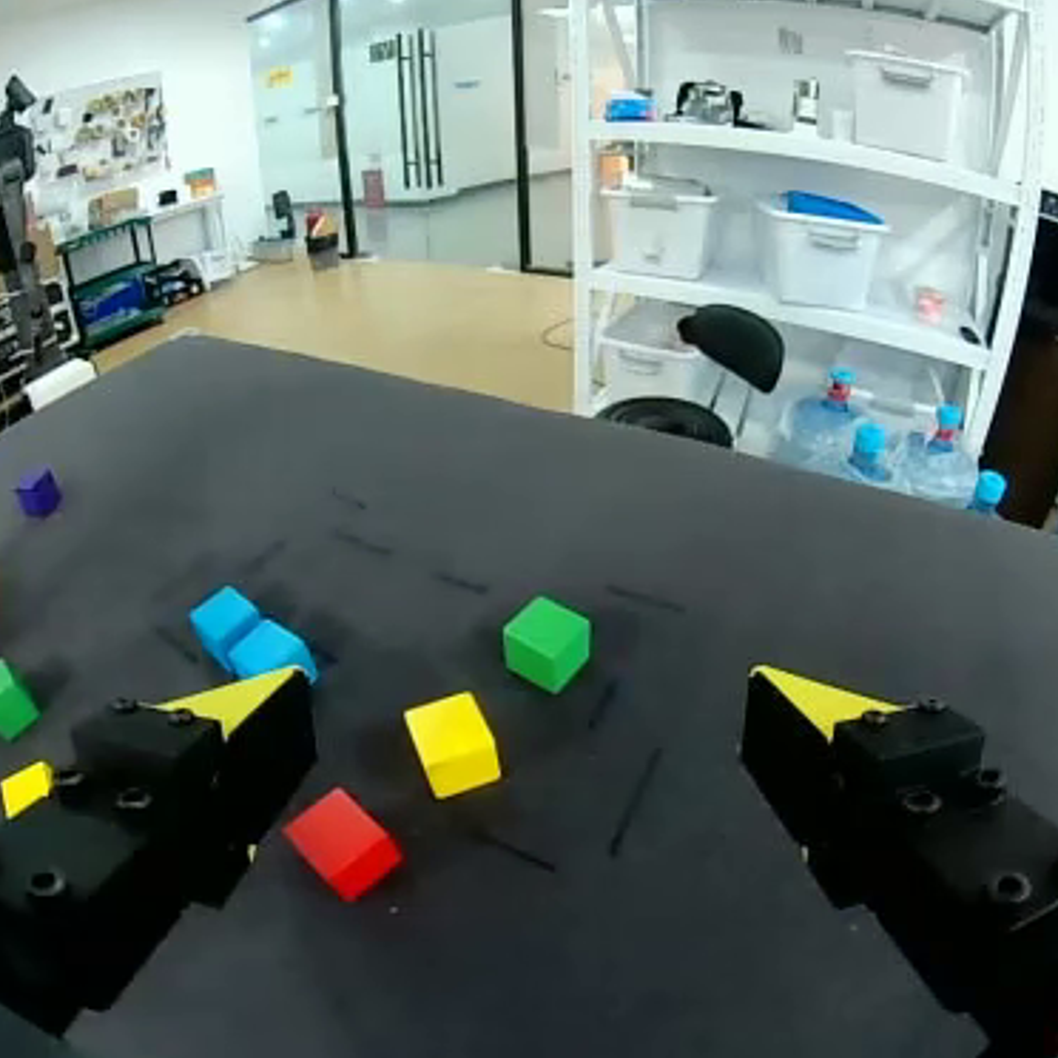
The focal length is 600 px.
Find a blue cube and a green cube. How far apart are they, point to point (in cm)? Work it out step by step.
Blue cube: pixel (226, 615), depth: about 27.5 cm
Green cube: pixel (547, 635), depth: about 26.9 cm
Gap across the image: about 16.7 cm
Depth gap = 27.5 - 26.9 = 0.6 cm
Distance = sqrt(gap across the image^2 + depth gap^2) = sqrt(16.7^2 + 0.6^2) = 16.7 cm
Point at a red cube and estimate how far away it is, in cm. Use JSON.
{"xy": [334, 834], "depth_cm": 18.1}
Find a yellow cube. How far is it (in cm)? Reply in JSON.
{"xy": [453, 740], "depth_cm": 22.0}
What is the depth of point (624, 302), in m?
1.766
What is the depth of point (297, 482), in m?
0.430
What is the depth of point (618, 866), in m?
0.198
